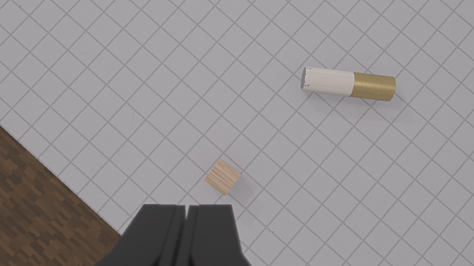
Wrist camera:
What's the remaining forward stroke to the battery?
A) 85.1 centimeters
B) 18.2 centimeters
C) 39.3 centimeters
D) 184.4 centimeters
B)
Work out how much the end effector should move sideways and vertically to point at the battery.
A) left: 9.6 centimeters and up: 1.5 centimeters
B) right: 9.6 centimeters and up: 1.5 centimeters
B)
Camera-to-cube range?
A) 26.9 centimeters
B) 47.5 centimeters
A)
tool tip to the point at (x=64, y=8), in tool frame
A) left: 11.4 centimeters, down: 6.8 centimeters and forward: 22.0 centimeters
B) left: 11.4 centimeters, up: 6.8 centimeters and forward: 22.0 centimeters
C) right: 11.4 centimeters, up: 6.8 centimeters and forward: 22.0 centimeters
D) right: 11.4 centimeters, down: 6.8 centimeters and forward: 22.0 centimeters
B)
